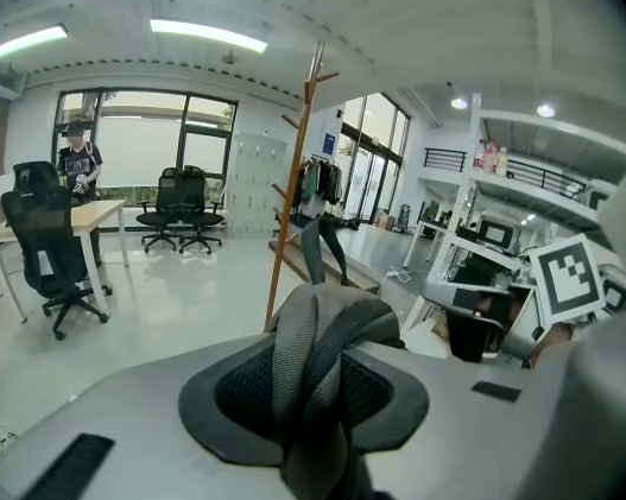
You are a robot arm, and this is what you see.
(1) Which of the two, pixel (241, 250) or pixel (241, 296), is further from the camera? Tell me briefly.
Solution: Farther: pixel (241, 250)
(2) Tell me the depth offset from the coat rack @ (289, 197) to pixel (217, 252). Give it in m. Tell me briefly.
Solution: It's 1.66 m farther away.
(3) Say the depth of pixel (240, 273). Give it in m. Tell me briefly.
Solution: 2.00 m.
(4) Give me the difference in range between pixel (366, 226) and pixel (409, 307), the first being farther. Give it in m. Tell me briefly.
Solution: It's 3.70 m farther away.
